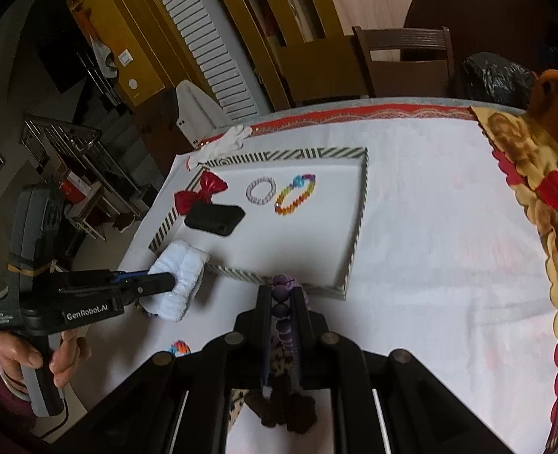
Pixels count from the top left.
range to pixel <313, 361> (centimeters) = 6
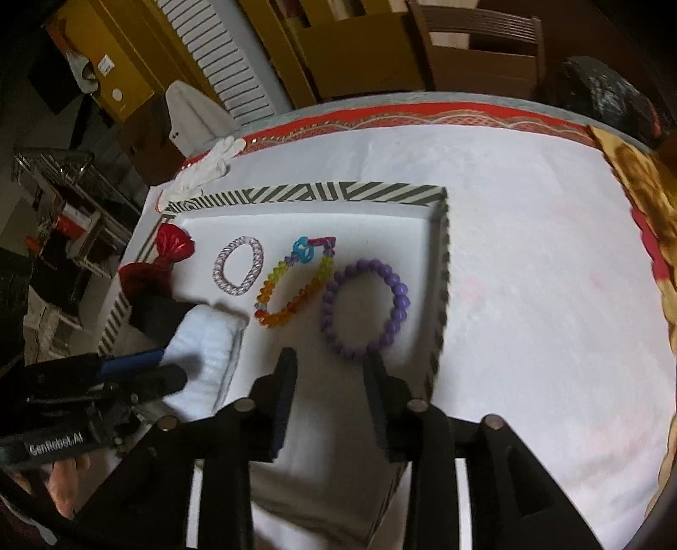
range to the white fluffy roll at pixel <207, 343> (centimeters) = 17
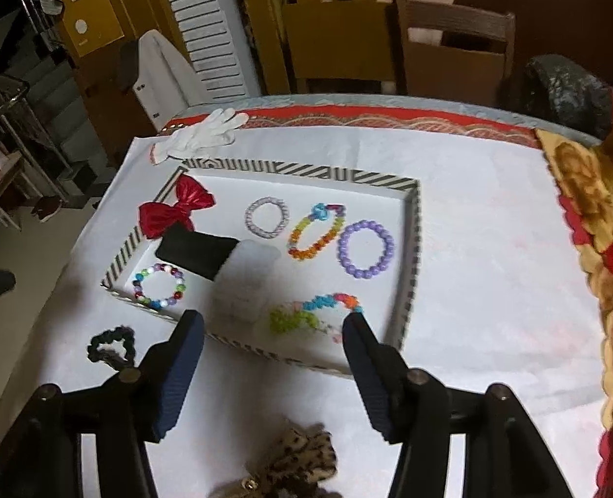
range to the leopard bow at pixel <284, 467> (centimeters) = 19
